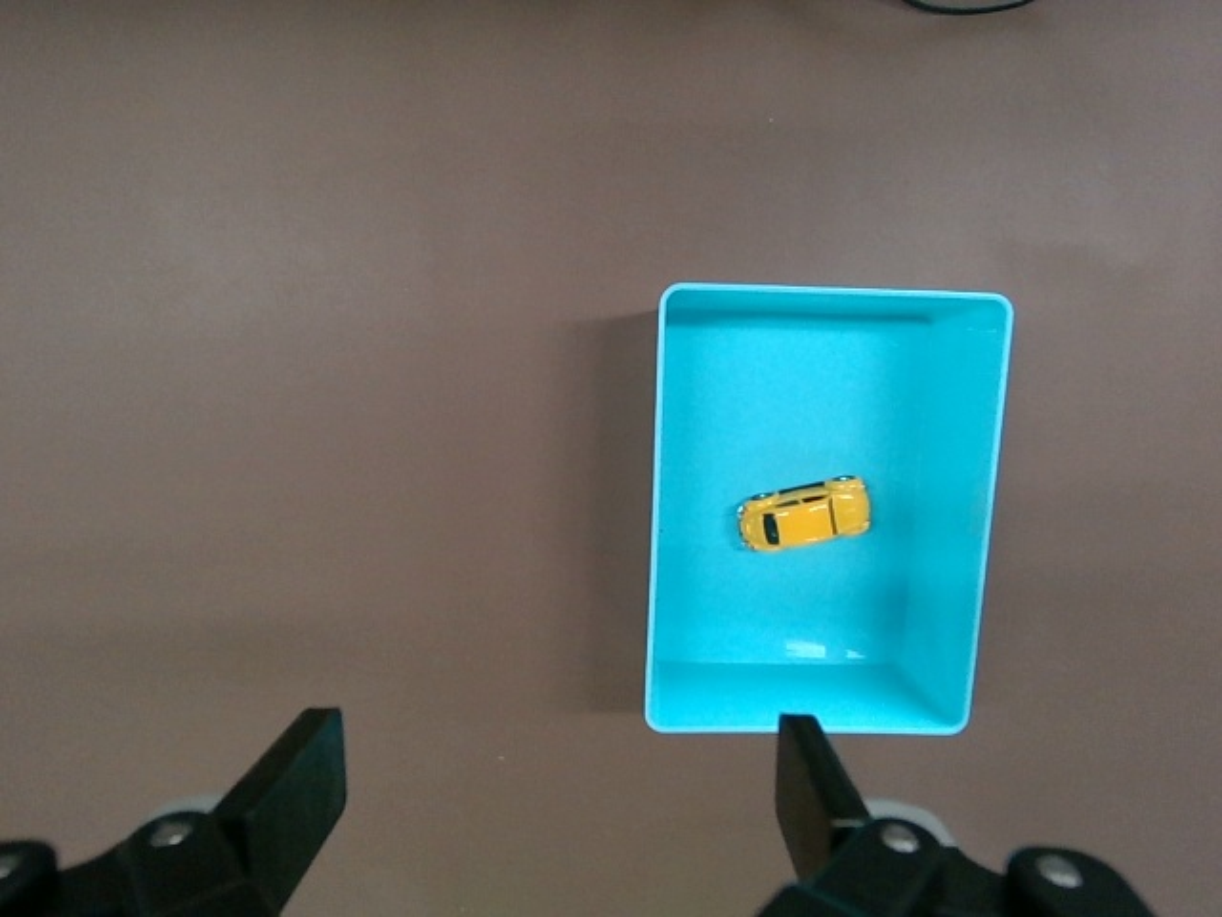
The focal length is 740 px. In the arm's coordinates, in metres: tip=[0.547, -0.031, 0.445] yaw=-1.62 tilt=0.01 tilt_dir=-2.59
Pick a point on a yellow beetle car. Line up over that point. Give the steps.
Yellow beetle car: pixel (821, 511)
Spot straight below the gripper: (593, 465)
Offset right in the picture ≈ 0.178 m
Offset up in the picture ≈ -0.033 m
Picture right, in the arm's axes = (cos(yaw), sin(yaw)) = (cos(-1.62), sin(-1.62)) = (-0.049, -0.999)
Picture up, in the arm's axes = (-sin(yaw), cos(yaw)) = (0.999, -0.049)
Move = offset right * picture right + offset up * picture up = 0.178 * (-0.049, -0.999) + (-0.033) * (0.999, -0.049) = (-0.042, -0.176) m
Target = tip + move = (0.547, -0.031) + (-0.042, -0.176) = (0.505, -0.207) m
Length of the move = sqrt((-0.042)^2 + (-0.176)^2) = 0.181 m
Lined up already (within 0.02 m)? 0.181 >= 0.02, so no
